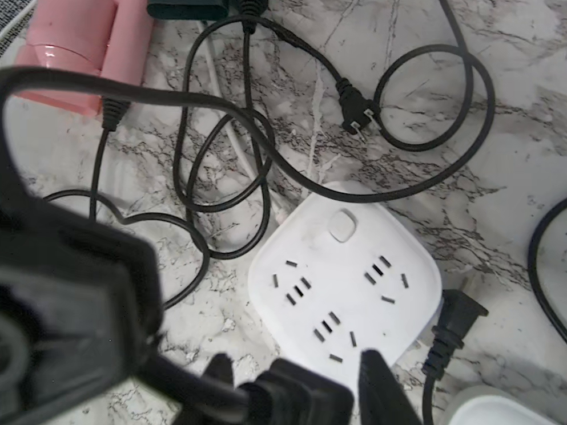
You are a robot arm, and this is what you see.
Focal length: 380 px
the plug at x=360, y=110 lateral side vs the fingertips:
right
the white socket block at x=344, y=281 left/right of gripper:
right
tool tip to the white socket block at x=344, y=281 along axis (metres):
0.110
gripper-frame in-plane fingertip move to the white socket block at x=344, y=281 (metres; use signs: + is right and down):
(0.026, 0.074)
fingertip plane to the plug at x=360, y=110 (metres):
0.203
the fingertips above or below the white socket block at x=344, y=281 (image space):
below
